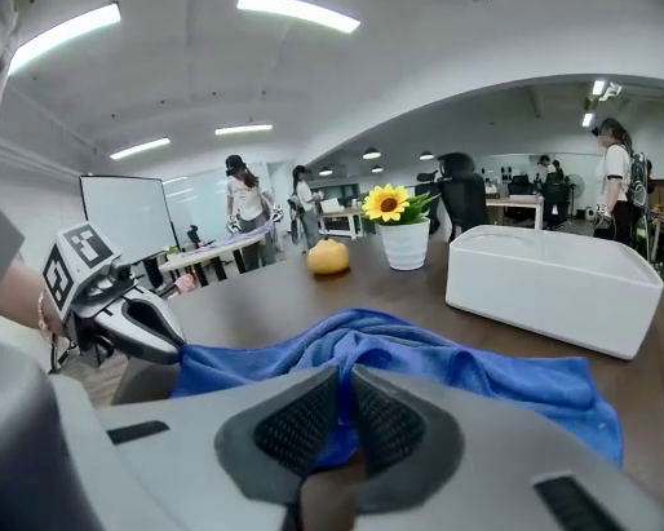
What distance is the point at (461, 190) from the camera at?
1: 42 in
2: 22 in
1
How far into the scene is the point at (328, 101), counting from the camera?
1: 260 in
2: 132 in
2
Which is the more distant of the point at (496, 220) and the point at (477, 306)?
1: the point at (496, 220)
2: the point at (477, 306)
1
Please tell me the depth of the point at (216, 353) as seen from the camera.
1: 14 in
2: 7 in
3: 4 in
2
